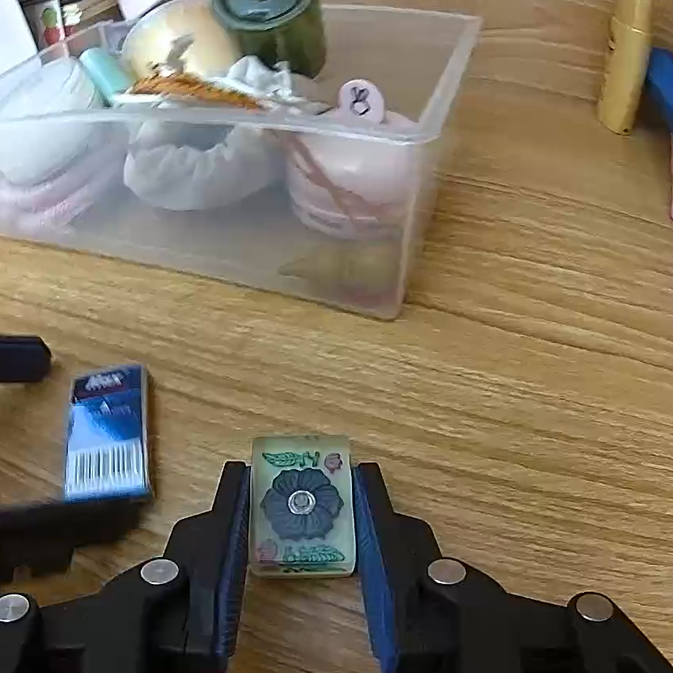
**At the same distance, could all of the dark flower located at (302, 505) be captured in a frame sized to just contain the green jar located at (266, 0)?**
yes

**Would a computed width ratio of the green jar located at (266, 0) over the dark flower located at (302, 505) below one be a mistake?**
yes

